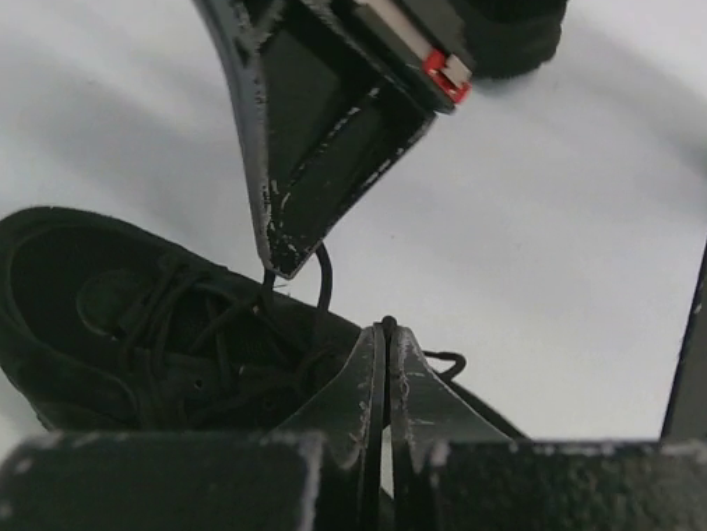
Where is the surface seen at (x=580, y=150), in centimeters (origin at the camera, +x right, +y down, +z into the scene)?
(18.0, -9.1, 42.0)

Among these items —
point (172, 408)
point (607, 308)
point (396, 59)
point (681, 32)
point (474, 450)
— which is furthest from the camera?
point (681, 32)

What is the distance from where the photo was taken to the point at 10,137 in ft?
1.068

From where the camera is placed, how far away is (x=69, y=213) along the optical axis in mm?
254

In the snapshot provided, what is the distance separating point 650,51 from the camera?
0.493m

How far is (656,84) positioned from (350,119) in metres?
0.411

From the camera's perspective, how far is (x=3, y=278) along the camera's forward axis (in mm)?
236

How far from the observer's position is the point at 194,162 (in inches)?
13.54

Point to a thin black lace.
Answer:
(391, 326)

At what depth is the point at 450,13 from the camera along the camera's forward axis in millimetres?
165

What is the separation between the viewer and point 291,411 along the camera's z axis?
0.195 meters

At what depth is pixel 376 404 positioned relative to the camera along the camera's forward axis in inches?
3.59

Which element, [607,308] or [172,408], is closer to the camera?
[172,408]

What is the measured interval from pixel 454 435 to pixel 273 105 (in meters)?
0.132

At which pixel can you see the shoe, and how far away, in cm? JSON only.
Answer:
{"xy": [95, 312], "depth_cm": 22.6}

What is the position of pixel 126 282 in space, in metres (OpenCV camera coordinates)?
(-0.093, 0.007, 0.232)

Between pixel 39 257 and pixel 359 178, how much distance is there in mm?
143

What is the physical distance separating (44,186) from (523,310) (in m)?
0.295

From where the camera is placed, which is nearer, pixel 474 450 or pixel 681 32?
pixel 474 450
